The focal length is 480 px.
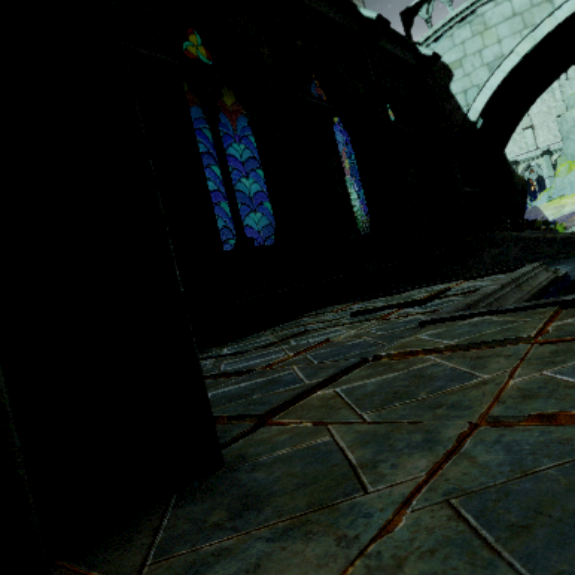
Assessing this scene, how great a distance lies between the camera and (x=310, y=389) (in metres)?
2.02

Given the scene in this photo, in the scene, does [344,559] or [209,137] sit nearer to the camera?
[344,559]

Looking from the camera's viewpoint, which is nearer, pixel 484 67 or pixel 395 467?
pixel 395 467

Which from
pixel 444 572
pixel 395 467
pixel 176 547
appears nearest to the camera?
pixel 444 572

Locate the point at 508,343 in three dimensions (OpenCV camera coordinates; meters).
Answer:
(0.95, 0.24, 1.96)

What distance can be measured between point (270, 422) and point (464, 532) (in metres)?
1.04

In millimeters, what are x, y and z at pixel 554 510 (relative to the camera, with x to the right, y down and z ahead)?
(453, 375, 772)

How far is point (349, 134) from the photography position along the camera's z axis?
10.4m

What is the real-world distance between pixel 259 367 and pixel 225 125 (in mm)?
16882

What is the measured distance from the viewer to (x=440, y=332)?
8.31 feet

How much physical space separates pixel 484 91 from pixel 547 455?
13792 mm

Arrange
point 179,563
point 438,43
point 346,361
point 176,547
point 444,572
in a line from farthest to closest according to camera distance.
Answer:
1. point 438,43
2. point 346,361
3. point 176,547
4. point 179,563
5. point 444,572

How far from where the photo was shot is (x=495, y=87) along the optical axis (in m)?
12.3

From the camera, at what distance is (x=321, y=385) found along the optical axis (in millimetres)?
2072

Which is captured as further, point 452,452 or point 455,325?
point 455,325

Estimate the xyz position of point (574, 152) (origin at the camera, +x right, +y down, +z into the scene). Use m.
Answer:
(26.81, -12.58, 41.88)

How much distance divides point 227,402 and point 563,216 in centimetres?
3897

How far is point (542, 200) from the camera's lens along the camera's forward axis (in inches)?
1756

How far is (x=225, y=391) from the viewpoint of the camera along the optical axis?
2.47m

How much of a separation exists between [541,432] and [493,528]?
1.41ft

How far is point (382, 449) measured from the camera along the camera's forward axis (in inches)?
48.8

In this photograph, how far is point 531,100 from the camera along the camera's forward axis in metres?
14.5

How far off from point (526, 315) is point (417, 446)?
5.04 ft
